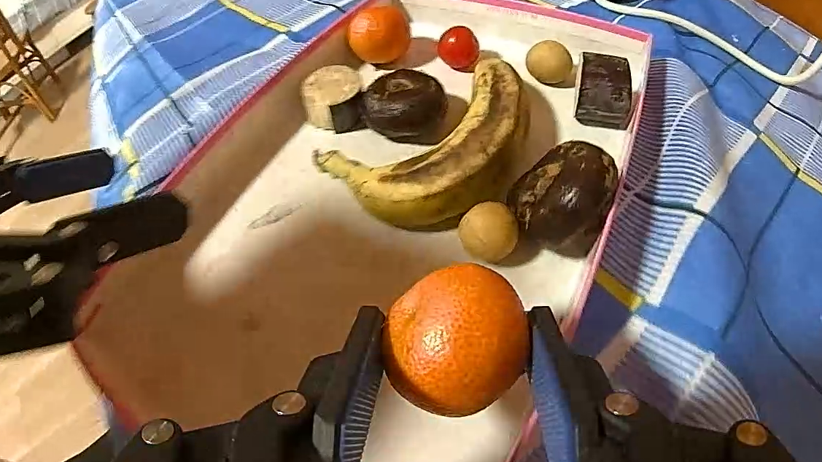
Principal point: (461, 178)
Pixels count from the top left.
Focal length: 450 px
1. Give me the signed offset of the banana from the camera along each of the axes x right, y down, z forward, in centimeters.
(-0.8, -0.4, 18.0)
